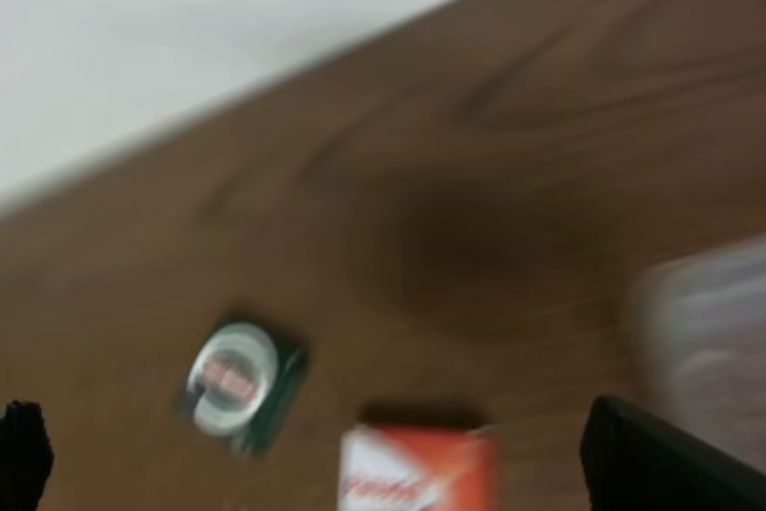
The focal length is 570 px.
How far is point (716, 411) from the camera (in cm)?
25.8
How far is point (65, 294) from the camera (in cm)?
47.0
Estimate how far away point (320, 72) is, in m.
0.453
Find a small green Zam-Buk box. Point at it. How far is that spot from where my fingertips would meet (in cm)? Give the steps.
Where the fingertips would meet: pixel (295, 428), depth ≈ 9.5 cm
Small green Zam-Buk box: pixel (249, 369), depth ≈ 34.1 cm
Forward = object depth − fingertip depth = 34.1 − 9.5 = 24.6 cm
Right of the fingertips ≈ -3.1 cm
Down from the fingertips ≈ 5.1 cm
Distance = √(forward² + right² + down²) = √(24.6² + (-3.1)² + 5.1²) = 25.3 cm
